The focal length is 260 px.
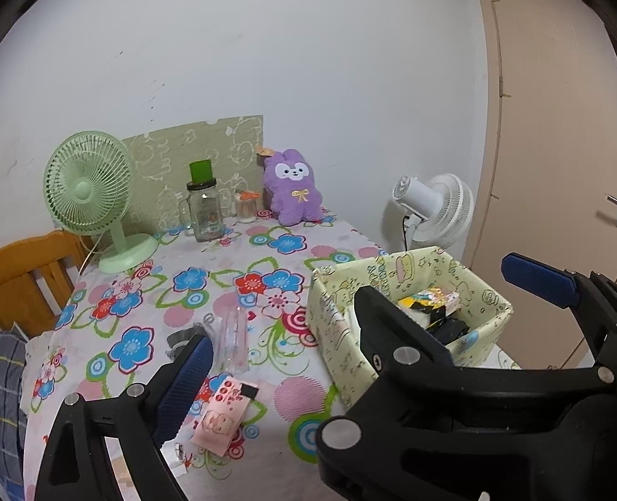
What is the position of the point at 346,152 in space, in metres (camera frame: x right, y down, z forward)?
(0.120, -0.315, 0.774)

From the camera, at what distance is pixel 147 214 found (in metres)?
0.610

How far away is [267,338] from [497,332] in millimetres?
285

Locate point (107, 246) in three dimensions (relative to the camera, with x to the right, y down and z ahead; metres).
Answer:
(-0.589, -0.023, 0.580)

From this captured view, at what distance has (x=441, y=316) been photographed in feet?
0.906

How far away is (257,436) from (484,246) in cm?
132.3

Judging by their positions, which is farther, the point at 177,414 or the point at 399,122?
the point at 399,122

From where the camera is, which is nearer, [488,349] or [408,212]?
[488,349]

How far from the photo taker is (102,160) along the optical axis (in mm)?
333

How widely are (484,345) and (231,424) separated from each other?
0.274 meters

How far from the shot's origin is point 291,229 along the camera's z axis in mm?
624

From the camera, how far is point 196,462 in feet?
0.547

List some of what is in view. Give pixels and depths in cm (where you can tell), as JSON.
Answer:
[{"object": "purple plush", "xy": [292, 192], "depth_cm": 62.4}, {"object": "green lid", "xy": [201, 171], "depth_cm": 51.3}, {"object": "green desk fan", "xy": [90, 188]}, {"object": "pink packet", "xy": [223, 417], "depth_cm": 20.9}, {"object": "clear plastic sleeve", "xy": [235, 342]}, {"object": "wooden chair", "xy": [19, 280]}]

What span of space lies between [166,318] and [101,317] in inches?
5.84

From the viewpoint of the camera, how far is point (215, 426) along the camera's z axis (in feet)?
0.652

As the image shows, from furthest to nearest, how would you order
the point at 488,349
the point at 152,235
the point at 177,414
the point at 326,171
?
the point at 326,171 → the point at 152,235 → the point at 488,349 → the point at 177,414

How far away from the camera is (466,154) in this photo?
0.981 meters

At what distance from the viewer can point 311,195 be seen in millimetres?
643
